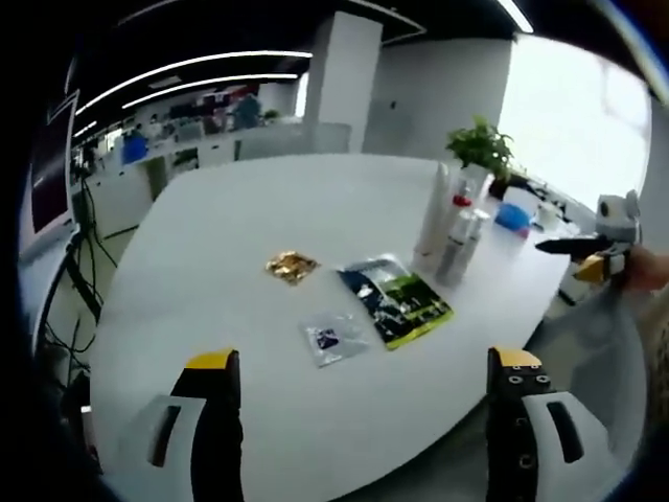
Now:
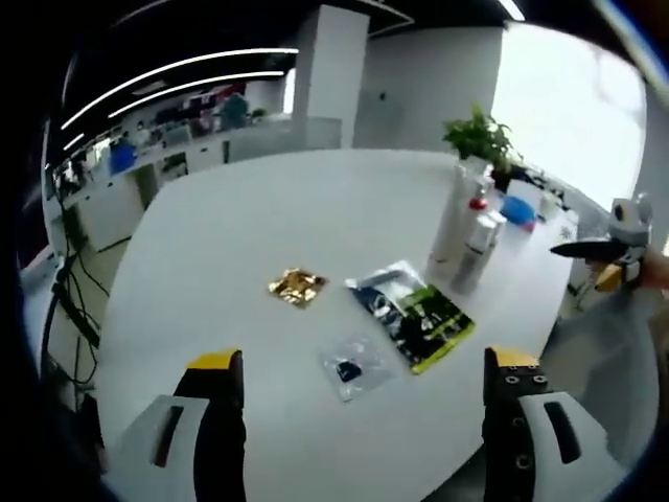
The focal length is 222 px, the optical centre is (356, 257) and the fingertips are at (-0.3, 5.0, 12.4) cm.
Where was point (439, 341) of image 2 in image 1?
[417, 323]
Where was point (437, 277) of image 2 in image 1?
[422, 270]
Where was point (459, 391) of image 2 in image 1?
[433, 370]
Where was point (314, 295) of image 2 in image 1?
[305, 274]
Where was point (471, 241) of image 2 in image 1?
[452, 232]
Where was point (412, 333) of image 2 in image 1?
[391, 313]
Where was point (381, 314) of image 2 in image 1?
[363, 295]
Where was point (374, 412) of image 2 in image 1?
[347, 380]
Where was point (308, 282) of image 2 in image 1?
[300, 264]
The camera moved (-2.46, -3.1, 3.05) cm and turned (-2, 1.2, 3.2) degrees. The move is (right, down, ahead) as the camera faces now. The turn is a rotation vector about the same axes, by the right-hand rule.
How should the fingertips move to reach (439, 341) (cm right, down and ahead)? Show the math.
Same point in image 1: (417, 323)
Lens distortion: too large to triangulate
Estimated depth ≈ 24.4 cm
Right of the camera ≈ 10.2 cm
Down from the camera ≈ 10.3 cm
Offset = (right, down, depth) - fingertips = (10.2, 10.3, 24.4) - (-0.3, 5.0, 12.4) = (10.5, 5.3, 12.0) cm
Between the fingers? no
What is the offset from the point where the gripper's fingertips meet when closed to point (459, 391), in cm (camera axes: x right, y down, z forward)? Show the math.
Same point in image 1: (433, 370)
Lens distortion: too large to triangulate
Estimated depth ≈ 19.3 cm
Right of the camera ≈ 11.4 cm
Down from the camera ≈ 14.8 cm
Offset = (right, down, depth) - fingertips = (11.4, 14.8, 19.3) - (-0.3, 5.0, 12.4) = (11.7, 9.8, 6.9) cm
Between the fingers? no
